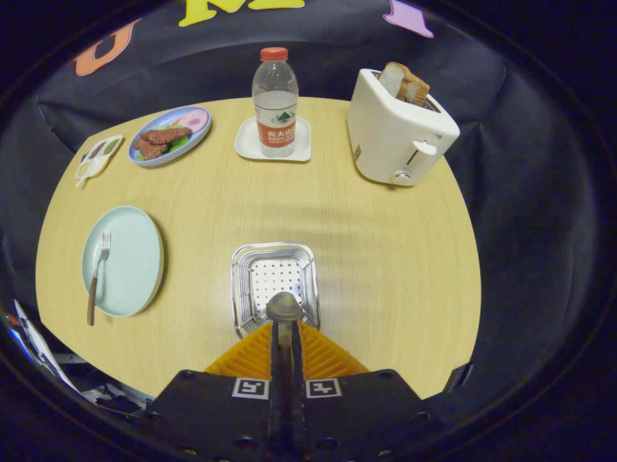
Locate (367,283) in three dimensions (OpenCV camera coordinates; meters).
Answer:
(0.086, 0.086, 0.280)

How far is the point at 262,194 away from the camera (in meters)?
0.318

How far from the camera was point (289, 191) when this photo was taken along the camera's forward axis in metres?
0.325

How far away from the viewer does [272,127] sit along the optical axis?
262 mm

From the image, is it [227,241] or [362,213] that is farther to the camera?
[362,213]

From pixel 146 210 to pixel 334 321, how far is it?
14.76 inches

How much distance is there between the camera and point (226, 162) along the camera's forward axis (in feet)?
1.105

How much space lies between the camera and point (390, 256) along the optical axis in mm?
300

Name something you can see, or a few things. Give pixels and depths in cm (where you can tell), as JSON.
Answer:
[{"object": "wire cutlery holder", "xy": [245, 270]}, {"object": "water bottle", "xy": [275, 102]}, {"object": "fork", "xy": [94, 283]}, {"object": "white toaster", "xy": [394, 131], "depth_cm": 22.3}, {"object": "spoon", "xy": [283, 307]}, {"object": "small sauce dish", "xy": [97, 156]}]

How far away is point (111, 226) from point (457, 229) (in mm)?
663

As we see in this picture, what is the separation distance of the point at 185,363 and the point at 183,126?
532 mm

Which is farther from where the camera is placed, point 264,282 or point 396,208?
point 396,208

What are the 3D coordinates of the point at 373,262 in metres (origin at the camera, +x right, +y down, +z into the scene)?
(0.096, 0.053, 0.293)

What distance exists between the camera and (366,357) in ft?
0.774

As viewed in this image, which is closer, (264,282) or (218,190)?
(264,282)

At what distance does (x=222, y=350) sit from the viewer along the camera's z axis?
0.220m

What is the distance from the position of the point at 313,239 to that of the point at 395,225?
0.140 metres

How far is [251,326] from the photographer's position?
23.9 centimetres
